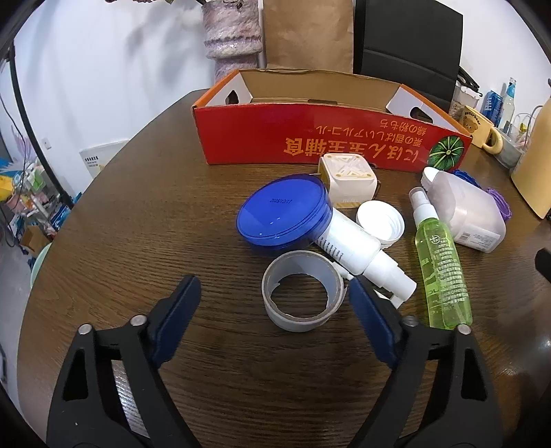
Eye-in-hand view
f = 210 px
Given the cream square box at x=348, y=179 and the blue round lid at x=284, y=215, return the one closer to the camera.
blue round lid
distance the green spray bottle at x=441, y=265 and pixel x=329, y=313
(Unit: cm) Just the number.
8.5
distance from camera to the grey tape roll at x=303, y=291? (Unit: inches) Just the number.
5.1
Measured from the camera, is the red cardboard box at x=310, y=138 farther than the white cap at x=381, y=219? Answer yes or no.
yes
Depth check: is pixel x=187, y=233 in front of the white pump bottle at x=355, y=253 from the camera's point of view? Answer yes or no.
no
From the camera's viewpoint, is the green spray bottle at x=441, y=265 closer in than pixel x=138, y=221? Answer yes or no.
yes
